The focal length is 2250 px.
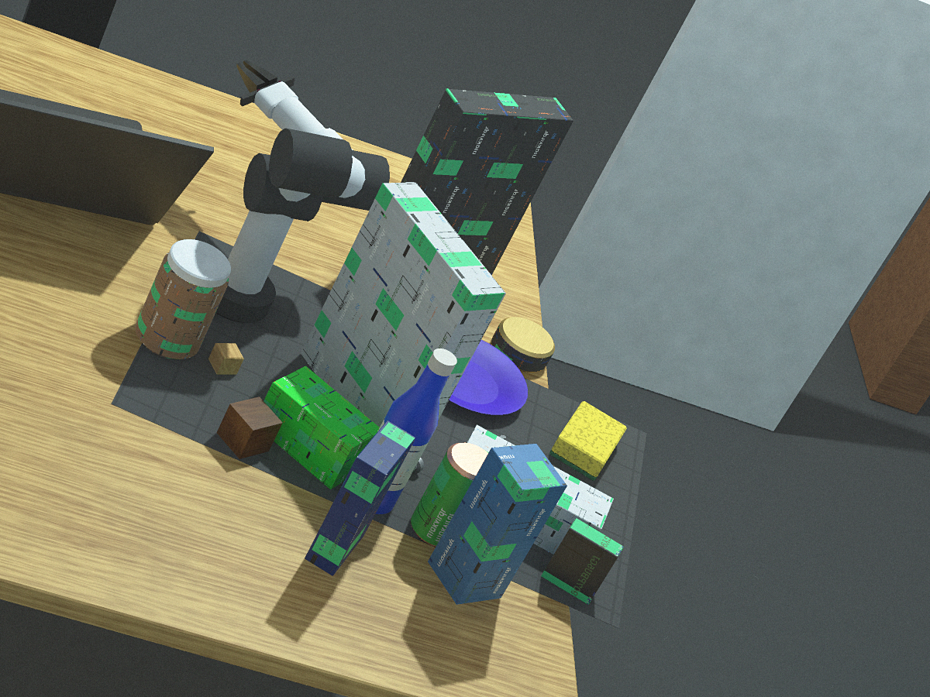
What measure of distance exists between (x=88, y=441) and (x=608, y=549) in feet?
2.087

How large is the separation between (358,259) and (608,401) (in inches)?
66.29

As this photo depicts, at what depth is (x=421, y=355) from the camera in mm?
2739

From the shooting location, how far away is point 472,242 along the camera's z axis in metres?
3.163

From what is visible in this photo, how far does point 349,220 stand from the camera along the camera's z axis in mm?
3226

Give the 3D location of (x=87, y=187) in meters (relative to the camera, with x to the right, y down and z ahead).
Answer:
(-0.490, -0.209, 2.918)

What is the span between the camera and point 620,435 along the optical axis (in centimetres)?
302.2

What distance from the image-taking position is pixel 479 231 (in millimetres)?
3155

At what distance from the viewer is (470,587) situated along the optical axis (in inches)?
104.48

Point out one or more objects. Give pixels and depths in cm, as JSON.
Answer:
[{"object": "jar", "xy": [183, 299], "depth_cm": 274.4}]

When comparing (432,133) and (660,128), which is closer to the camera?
(432,133)

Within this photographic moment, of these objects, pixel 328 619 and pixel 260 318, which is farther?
pixel 260 318

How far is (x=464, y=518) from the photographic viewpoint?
2646 millimetres

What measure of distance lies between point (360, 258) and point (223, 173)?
446 mm

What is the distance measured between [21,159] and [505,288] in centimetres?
75.7

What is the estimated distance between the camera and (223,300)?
2901 mm

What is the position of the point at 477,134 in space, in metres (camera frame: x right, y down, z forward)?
(0.017, -0.287, 3.015)

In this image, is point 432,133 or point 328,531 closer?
point 328,531
